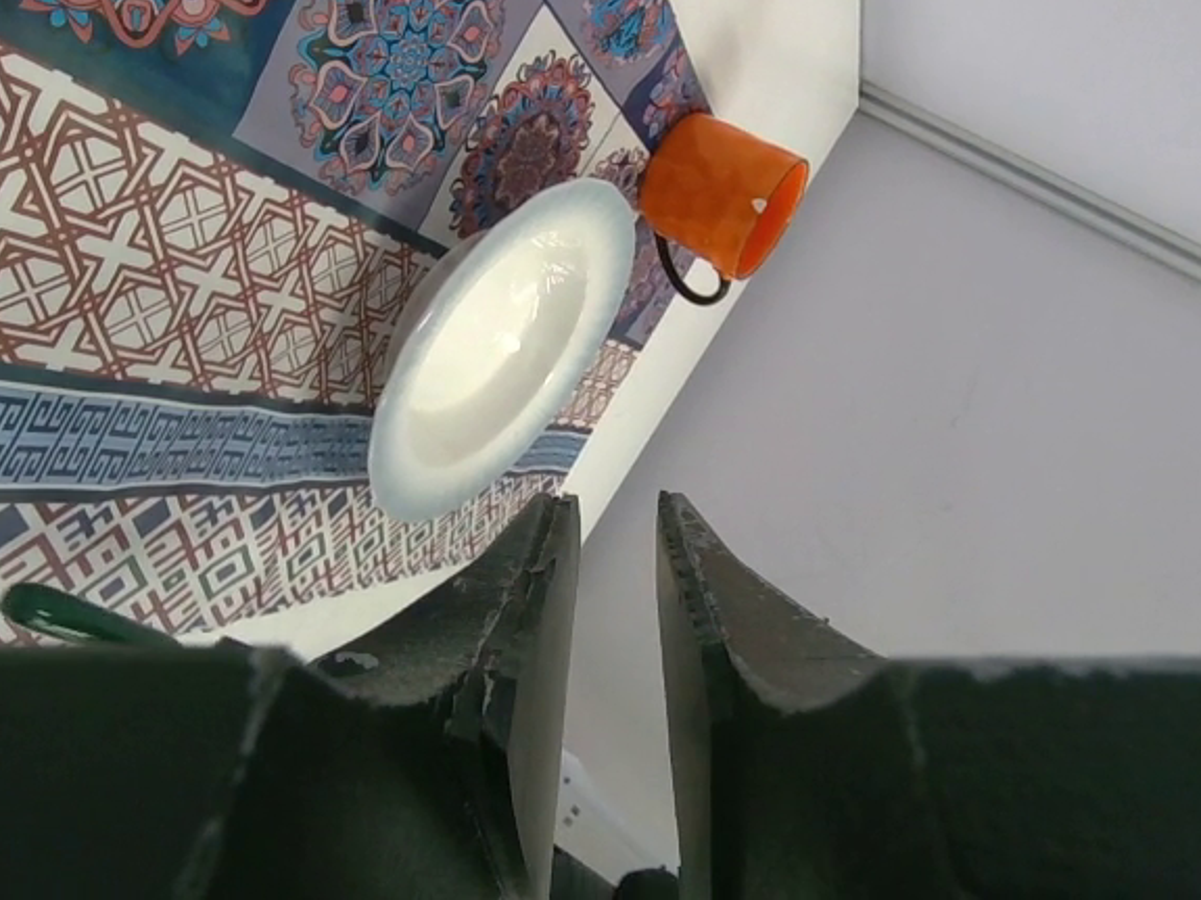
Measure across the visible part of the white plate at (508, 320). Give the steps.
Actual size ≈ 19.5 cm
Edge pixels: (371, 492), (617, 191)
Size in the image = √((617 − 371)² + (492 − 191)²) = 389 px
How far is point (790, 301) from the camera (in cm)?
100.3
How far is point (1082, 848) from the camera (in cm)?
2.9
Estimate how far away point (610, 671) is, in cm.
105.4
